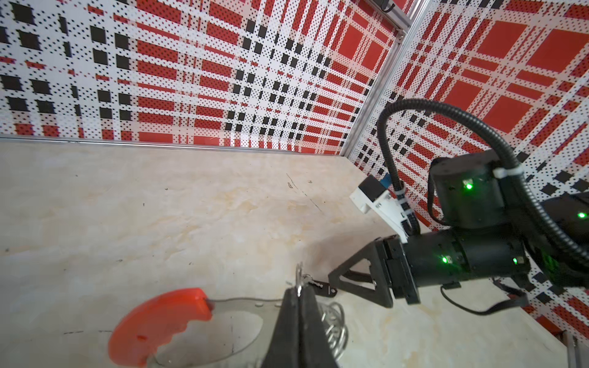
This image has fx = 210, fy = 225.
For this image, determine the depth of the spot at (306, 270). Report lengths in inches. That's 13.4 inches.
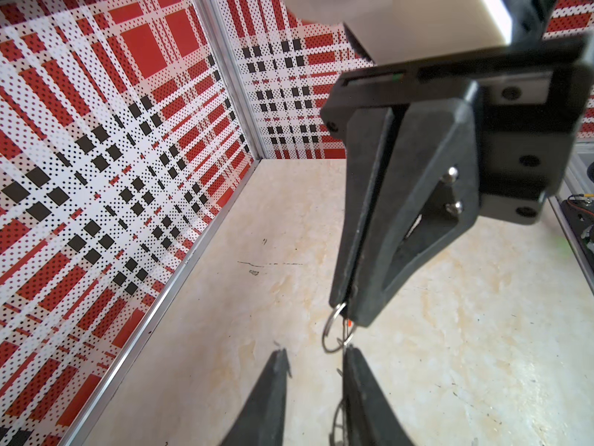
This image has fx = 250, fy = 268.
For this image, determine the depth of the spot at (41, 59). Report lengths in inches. That's 14.4 inches.
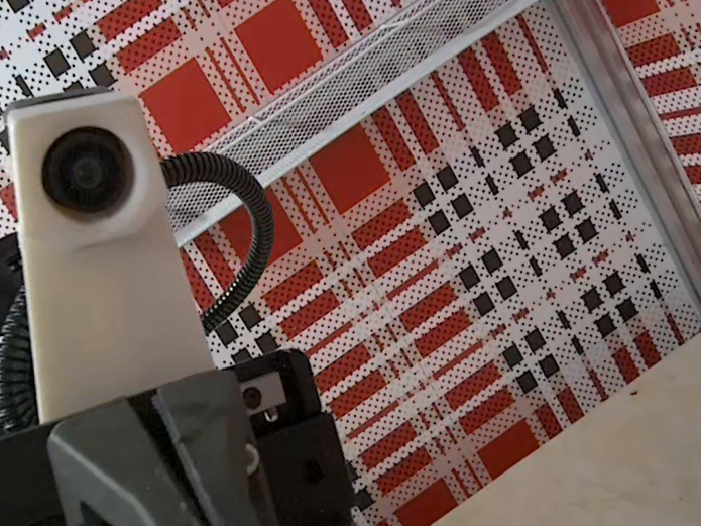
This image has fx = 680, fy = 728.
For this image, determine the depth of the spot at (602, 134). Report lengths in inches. That's 31.4 inches.
